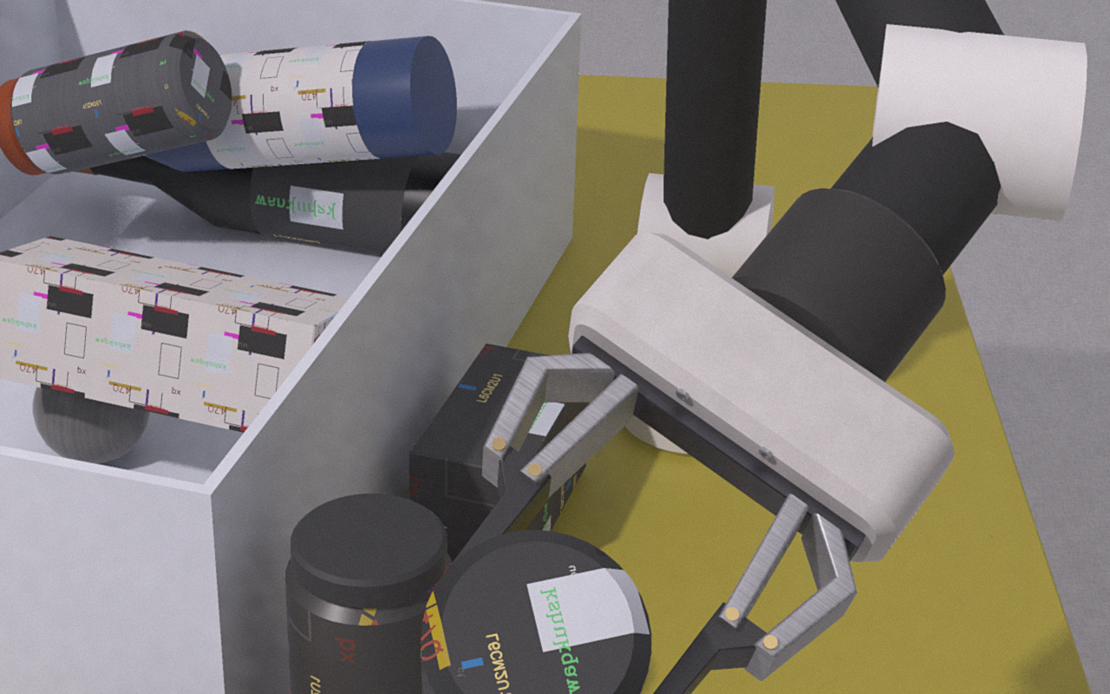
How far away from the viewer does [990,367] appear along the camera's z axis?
8.281 ft

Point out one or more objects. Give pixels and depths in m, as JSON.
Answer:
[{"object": "bottle", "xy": [330, 106], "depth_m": 1.213}, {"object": "box", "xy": [153, 330], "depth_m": 0.991}]

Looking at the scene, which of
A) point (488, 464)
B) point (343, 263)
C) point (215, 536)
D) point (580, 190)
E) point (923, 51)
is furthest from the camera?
point (580, 190)

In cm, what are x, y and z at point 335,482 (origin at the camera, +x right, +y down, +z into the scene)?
(-10.9, 6.7, 94.7)

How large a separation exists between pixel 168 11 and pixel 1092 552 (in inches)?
50.61

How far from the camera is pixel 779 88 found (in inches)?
64.57

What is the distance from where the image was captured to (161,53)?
117.6 cm

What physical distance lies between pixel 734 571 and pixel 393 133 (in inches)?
14.41

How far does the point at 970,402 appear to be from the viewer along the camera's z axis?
47.38 inches

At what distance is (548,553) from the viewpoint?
0.582 m

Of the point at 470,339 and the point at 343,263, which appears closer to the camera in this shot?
the point at 470,339

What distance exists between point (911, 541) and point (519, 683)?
551 millimetres

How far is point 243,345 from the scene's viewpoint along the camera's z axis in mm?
980

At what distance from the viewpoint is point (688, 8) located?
97.2cm

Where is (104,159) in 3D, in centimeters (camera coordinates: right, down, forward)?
(-28.8, -12.0, 122.1)

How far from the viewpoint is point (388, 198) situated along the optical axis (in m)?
1.291

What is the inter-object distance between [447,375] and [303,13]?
0.358m

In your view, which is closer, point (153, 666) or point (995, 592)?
point (153, 666)
